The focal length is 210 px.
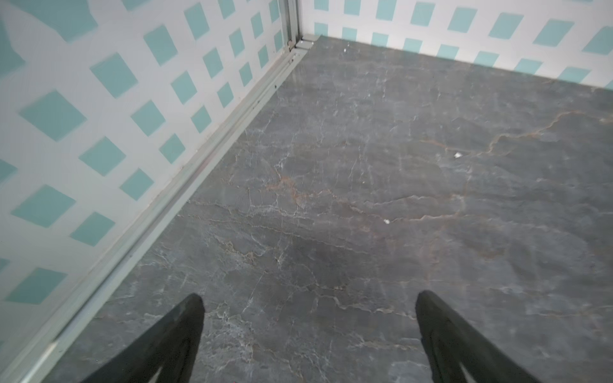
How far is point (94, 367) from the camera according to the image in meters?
0.16

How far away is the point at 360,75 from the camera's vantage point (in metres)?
0.33

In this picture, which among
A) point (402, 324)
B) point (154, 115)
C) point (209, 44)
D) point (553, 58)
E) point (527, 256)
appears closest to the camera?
point (402, 324)

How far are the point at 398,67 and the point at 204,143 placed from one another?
1.048ft

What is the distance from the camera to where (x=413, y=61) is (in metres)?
0.34

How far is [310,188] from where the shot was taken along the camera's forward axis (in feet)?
0.75

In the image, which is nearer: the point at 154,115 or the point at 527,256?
the point at 527,256

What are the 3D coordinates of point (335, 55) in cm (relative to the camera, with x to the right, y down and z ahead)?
(4.4, -20.8, 36.3)

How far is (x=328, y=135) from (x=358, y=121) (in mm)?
46

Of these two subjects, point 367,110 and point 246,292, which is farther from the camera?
point 367,110

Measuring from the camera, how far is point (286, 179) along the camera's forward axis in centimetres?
23.6

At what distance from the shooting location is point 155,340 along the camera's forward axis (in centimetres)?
6.9

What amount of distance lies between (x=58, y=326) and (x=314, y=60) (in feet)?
1.41

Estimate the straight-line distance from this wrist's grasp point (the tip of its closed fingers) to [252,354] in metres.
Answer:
0.10

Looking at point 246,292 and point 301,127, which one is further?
point 301,127

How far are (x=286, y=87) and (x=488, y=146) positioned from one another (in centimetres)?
27.0

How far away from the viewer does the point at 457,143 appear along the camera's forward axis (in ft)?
0.83

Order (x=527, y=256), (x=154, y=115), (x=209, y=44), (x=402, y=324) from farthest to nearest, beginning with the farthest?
(x=209, y=44) → (x=154, y=115) → (x=527, y=256) → (x=402, y=324)

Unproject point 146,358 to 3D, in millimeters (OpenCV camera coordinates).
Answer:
(-49, 49, 65)

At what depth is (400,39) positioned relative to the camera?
1.265 feet

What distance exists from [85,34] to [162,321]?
0.24 m

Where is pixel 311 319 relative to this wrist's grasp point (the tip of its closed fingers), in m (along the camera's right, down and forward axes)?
(0.002, 0.047, 0.072)

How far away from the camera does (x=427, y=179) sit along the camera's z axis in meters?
0.23

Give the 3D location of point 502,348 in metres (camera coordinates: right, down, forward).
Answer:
(0.138, 0.109, 0.153)

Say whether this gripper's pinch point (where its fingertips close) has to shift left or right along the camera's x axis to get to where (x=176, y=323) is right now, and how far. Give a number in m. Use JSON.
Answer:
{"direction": "left", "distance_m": 0.049}

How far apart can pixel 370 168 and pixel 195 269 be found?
197mm

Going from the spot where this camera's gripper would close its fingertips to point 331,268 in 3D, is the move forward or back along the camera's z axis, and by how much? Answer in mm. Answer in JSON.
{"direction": "forward", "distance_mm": 90}
